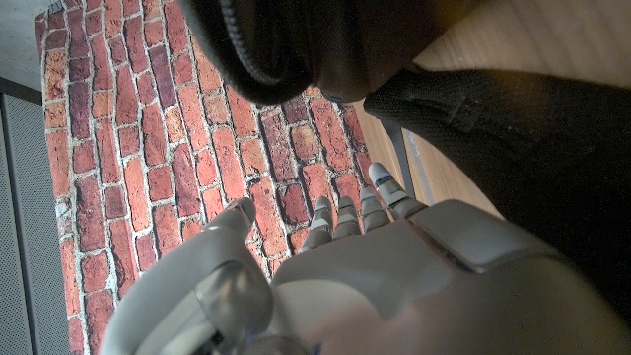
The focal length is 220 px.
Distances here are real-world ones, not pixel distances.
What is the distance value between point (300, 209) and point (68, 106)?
756mm

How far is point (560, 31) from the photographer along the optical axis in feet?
0.313

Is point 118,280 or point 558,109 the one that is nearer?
point 558,109

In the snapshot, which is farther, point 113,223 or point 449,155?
point 113,223

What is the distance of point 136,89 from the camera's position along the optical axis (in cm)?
65.5

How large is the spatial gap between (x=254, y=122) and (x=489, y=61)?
51.8 cm

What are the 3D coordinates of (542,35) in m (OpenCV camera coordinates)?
(0.108, -0.063, 0.102)

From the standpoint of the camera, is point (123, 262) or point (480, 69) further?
point (123, 262)

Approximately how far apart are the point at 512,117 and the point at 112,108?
34.95 inches

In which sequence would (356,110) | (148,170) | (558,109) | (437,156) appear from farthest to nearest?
(148,170) → (356,110) → (437,156) → (558,109)

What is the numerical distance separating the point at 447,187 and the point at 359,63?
0.167 m

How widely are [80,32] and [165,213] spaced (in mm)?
666

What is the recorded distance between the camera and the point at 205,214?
1.883 ft

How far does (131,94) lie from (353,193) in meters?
0.702

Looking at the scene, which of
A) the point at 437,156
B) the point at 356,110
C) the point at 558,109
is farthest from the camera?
the point at 356,110

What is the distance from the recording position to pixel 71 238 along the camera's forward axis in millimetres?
572

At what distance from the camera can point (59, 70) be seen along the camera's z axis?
2.259 ft

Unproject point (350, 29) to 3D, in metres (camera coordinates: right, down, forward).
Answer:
(0.018, -0.064, 0.099)

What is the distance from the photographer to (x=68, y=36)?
0.726 metres

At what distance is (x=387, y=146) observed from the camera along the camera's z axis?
0.382m

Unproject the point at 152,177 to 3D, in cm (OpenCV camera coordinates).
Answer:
(-43.2, -1.5, 59.9)

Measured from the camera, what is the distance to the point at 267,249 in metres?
0.527

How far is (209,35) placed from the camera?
6.5cm
